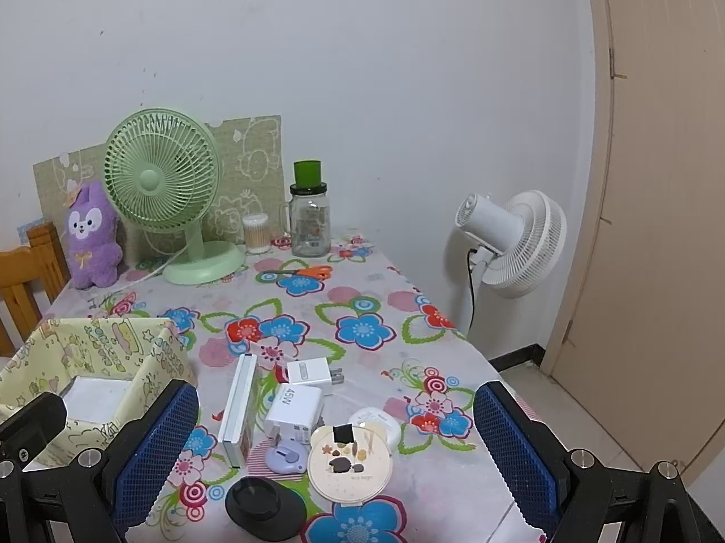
(1) Which of the two, the white charger block at (295, 413) or the purple plush, is longer in real life?
Solution: purple plush
(2) Taking the white floor fan as the fixed target, in which direction, right or left, must the white charger block at (295, 413) travel within the frame?
Solution: right
(3) Identify the direction, left or right, in which the purple plush must move to be horizontally centred in the picture.
Solution: right
(4) Toward the white charger block at (295, 413) in the image: is the purple plush moved up or down?
Solution: down
(5) When the purple plush is the comparison point, does the white charger block at (295, 413) sit farther from the camera or closer to it?
Solution: closer
(6) To get to the white floor fan, does the white charger block at (295, 413) need to travel up or down in the frame?
Solution: up
(7) Look at the white floor fan. Is the white charger block at (295, 413) closer to the camera than that, or farther?
Solution: closer
